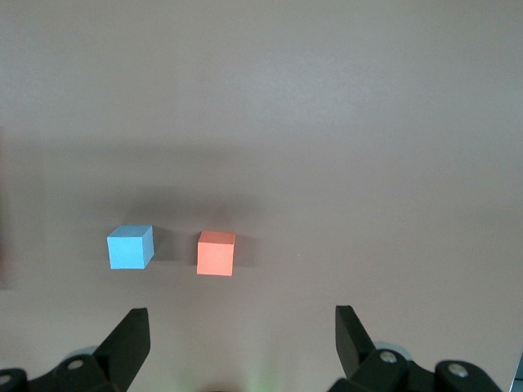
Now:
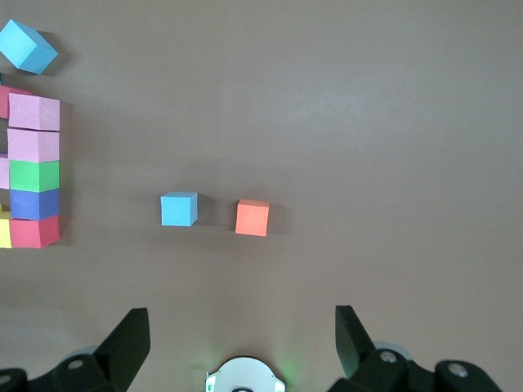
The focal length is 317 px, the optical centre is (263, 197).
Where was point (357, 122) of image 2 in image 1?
[331, 143]
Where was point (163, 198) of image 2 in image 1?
[109, 238]
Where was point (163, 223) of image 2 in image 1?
[113, 266]
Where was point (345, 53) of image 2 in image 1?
[316, 64]
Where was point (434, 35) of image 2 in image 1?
[416, 43]
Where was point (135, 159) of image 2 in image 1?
[75, 190]
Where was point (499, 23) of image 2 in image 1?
[486, 30]
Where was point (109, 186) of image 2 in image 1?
[46, 221]
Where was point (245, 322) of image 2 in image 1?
[214, 358]
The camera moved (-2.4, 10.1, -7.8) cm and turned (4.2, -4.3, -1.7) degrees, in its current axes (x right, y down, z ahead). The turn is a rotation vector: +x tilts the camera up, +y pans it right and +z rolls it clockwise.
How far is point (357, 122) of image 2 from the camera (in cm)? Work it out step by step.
In image 1: (331, 143)
Lens distortion: small
With the camera's turn undone = (331, 143) rotated by (-4.2, 4.3, 1.7) degrees = (357, 168)
Parallax in y = 168 - 122 = 46 px
Pixels from centre = 168 - 197 = -29 px
Depth = (focal length * move down - pixels from centre * move ahead) / parallax = (317 * 10.1 - (-29) * (-7.8)) / 46 = (3201.7 - 226.2) / 46 = 2975.5 / 46 = 64.7 cm
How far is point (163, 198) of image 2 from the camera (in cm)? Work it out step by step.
In image 1: (109, 238)
Lens distortion: small
With the camera's turn undone = (109, 238) rotated by (-4.2, 4.3, 1.7) degrees = (134, 256)
Parallax in y = 256 - 198 = 58 px
Pixels from centre = 256 - 197 = 59 px
Depth = (focal length * move down - pixels from centre * move ahead) / parallax = (317 * 10.1 - 59 * (-7.8)) / 58 = (3201.7 - (-460.2)) / 58 = 3661.9 / 58 = 63.1 cm
